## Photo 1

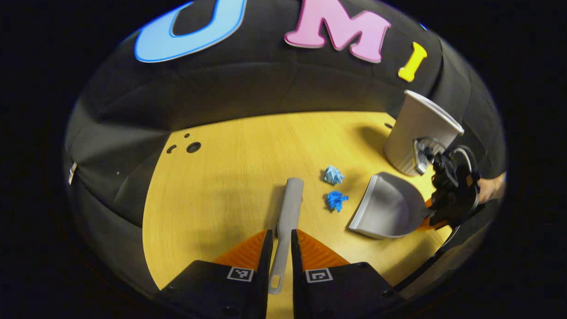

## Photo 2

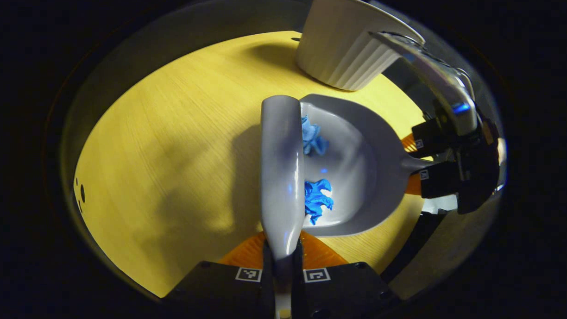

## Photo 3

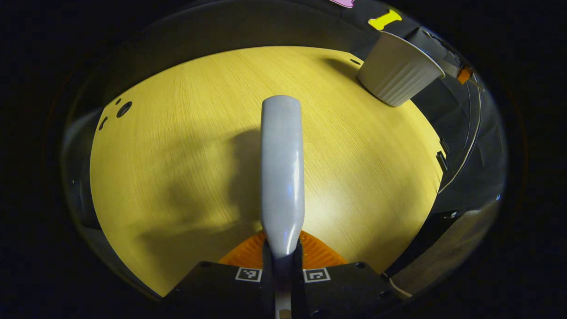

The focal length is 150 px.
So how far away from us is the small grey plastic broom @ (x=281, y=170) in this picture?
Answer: That's 3.9 in.
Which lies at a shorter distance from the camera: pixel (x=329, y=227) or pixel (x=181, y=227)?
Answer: Pixel (x=181, y=227), it seems.
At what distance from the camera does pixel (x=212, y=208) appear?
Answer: 5.1 in from the camera.
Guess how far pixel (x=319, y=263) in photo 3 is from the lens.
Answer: It's about 2.8 in away.
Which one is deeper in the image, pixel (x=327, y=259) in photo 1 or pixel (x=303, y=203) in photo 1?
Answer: Pixel (x=303, y=203) in photo 1 is farther.
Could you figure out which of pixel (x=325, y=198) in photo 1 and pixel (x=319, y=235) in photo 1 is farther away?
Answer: It's pixel (x=325, y=198) in photo 1.
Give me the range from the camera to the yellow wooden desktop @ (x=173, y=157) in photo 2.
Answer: It's roughly 6.9 in from the lens.
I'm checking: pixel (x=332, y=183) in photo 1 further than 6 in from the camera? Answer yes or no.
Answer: Yes.
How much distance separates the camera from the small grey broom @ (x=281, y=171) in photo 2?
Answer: Estimated at 4.2 in.
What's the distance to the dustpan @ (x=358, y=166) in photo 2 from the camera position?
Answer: The camera is 7.8 in from the dustpan @ (x=358, y=166) in photo 2.
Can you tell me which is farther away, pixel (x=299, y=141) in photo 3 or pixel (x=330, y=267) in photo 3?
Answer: The farther one is pixel (x=299, y=141) in photo 3.
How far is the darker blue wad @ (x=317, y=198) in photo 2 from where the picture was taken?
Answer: I'd say 6.8 in.
